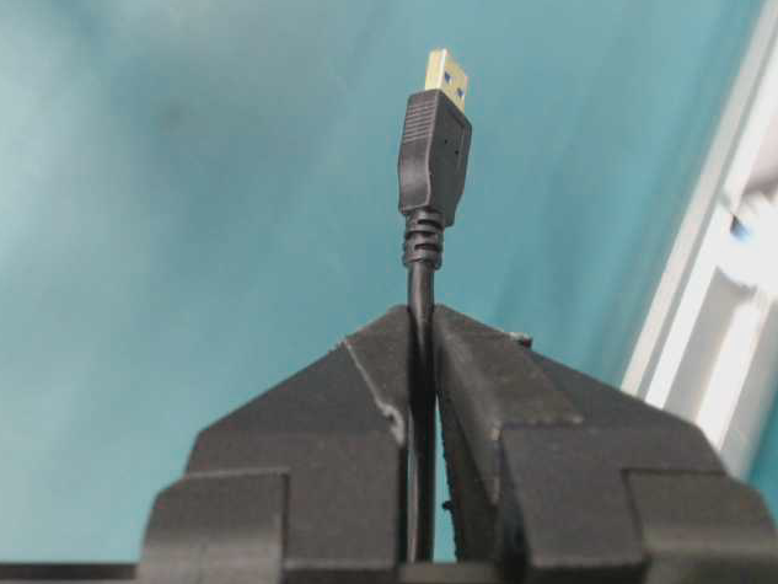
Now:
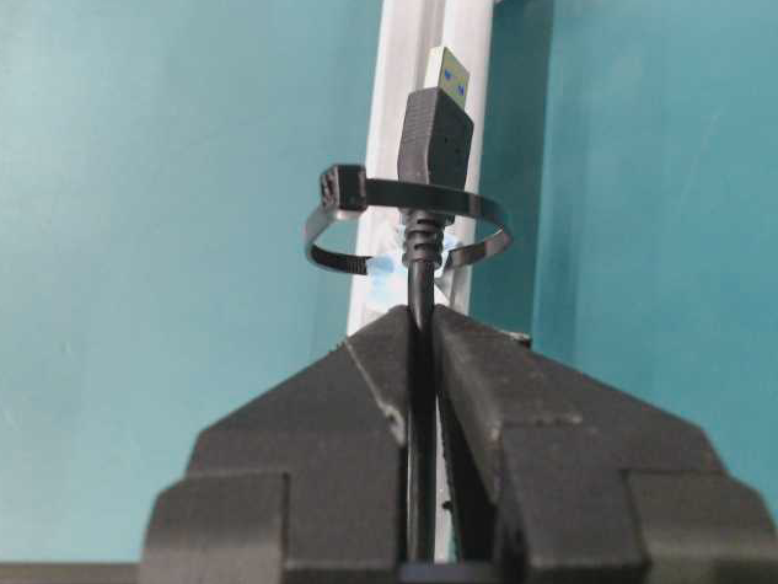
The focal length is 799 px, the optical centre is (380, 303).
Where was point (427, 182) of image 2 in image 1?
moved
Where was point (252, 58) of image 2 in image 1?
[626, 19]
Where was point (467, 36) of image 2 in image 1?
out of view
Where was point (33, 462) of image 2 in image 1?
[351, 314]
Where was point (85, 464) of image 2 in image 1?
hidden
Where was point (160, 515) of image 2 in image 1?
on the gripper
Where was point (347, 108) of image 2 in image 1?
[698, 91]
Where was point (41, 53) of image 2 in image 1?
out of view
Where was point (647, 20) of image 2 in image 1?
out of view
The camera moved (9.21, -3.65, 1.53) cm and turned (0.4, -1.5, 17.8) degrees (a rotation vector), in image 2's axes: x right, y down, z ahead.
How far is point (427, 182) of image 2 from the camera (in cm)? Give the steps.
Same point in image 1: it moved, so can't triangulate
Depth by eye ≈ 16.0 cm
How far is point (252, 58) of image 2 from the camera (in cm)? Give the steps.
Same point in image 1: (626, 19)
Lens distortion: small
Without the rotation = (626, 19) rotated by (-0.4, 1.5, -17.8) degrees = (549, -42)
Parallax in x = 549 - 252 = 297 px
Pixels from centre = 549 - 380 = 169 px
Depth = (focal length · move right - pixels from centre · move ahead) / parallax = (799 · 9.21 - 169 · 1.53) / 297 = (7358.79 - 258.57) / 297 = 7100.22 / 297 = 23.9 cm
